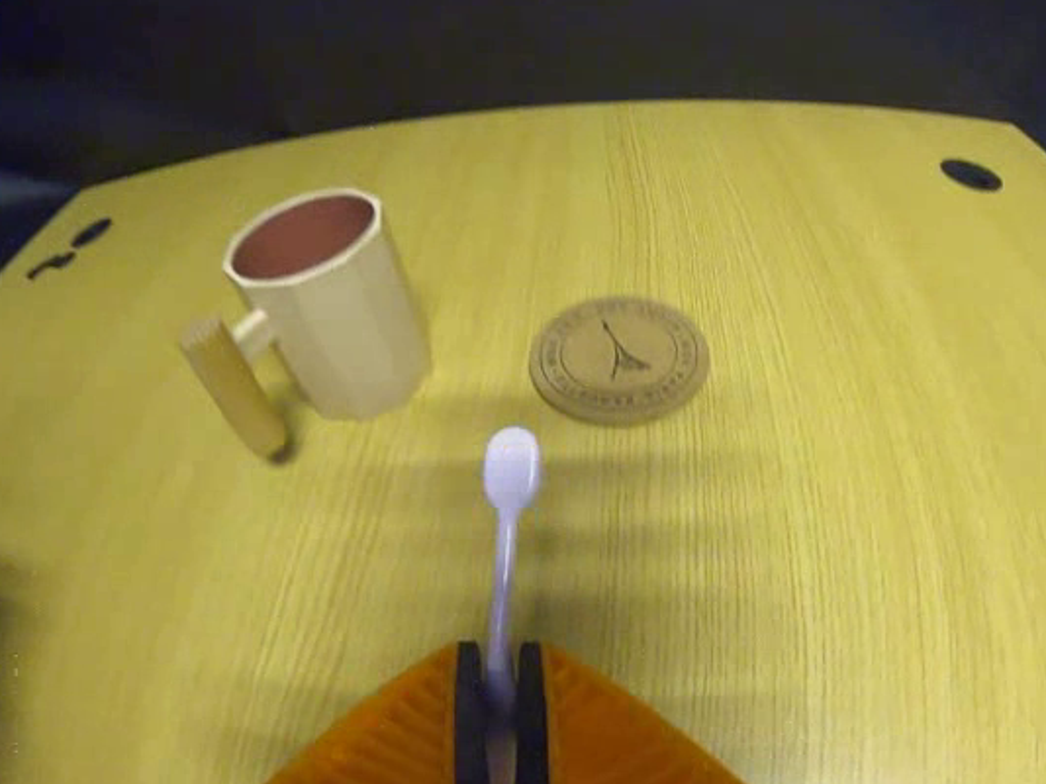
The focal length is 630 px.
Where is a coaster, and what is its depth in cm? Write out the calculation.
Pixel: (616, 349)
Edge pixels: (531, 360), (708, 360)
Span in pixels = 708 − 531 = 177 px
Actual span ≈ 8.7 cm
Distance = focal length × actual span / span in pixels = 630 × 8.7 / 177 = 31.0 cm
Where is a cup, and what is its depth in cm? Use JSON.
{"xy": [345, 359], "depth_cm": 27.3}
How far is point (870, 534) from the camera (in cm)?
21.0
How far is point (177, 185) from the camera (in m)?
0.572
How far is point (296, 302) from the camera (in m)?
0.240
